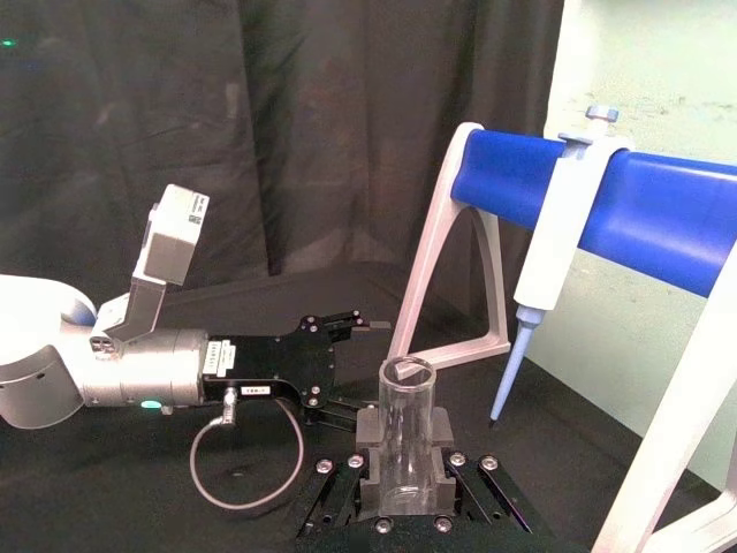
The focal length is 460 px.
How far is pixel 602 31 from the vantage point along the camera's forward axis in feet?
2.277

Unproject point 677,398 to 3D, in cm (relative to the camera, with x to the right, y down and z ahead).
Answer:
(16.8, 6.5, 24.4)

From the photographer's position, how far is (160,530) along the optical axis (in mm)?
341

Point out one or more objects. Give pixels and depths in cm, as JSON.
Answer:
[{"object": "test tube", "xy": [407, 408], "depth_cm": 13.7}]

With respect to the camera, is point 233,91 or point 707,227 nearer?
point 707,227

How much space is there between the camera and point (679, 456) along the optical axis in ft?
0.797

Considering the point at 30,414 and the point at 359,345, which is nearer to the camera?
the point at 30,414

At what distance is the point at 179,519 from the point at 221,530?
3.8 centimetres

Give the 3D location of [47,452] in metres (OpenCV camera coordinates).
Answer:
(-0.292, 0.159, 0.410)

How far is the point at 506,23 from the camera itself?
70.9 centimetres

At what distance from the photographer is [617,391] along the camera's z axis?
795 mm

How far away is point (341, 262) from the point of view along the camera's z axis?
85.6 cm

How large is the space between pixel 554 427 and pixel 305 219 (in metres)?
0.516

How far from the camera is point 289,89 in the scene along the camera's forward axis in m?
0.688

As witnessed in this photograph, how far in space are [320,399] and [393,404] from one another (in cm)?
19.9

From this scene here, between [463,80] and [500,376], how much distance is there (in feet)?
1.632

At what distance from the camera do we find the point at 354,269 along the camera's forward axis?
0.829 m
